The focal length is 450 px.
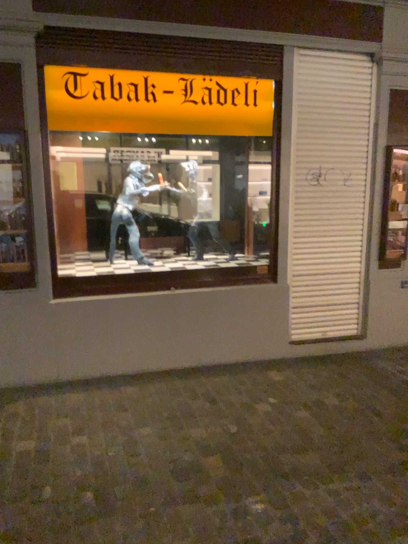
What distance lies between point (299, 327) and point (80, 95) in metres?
2.63

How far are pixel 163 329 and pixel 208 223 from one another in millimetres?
1052

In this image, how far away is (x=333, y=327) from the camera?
165 inches

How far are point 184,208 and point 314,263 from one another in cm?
125

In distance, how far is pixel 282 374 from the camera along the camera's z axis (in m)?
3.66

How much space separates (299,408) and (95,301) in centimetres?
168

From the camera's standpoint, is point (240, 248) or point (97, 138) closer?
point (97, 138)

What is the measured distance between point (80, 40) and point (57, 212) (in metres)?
1.23

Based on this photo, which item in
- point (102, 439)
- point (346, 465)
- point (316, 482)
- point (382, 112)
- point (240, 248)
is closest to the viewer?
point (316, 482)

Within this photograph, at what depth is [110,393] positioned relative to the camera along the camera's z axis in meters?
3.29

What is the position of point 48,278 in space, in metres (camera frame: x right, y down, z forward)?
(-1.14, 0.09, 3.35)

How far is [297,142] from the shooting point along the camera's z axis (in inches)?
150

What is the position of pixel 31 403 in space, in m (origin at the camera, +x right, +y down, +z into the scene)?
(-1.17, 0.94, 3.10)

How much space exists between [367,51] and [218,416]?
3164mm

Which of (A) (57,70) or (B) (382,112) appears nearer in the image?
(A) (57,70)

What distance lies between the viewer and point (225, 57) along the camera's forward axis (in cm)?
350

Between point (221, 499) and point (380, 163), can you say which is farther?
point (380, 163)

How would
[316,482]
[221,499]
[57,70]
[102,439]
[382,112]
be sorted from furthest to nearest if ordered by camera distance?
[382,112] → [57,70] → [102,439] → [316,482] → [221,499]

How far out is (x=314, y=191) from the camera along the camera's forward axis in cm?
392

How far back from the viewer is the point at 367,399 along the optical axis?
3.25 m

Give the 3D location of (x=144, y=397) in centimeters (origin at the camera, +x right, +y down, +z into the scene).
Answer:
(-42, 94, 323)

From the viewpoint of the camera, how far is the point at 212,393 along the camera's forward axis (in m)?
3.31

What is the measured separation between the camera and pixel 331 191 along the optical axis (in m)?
3.96
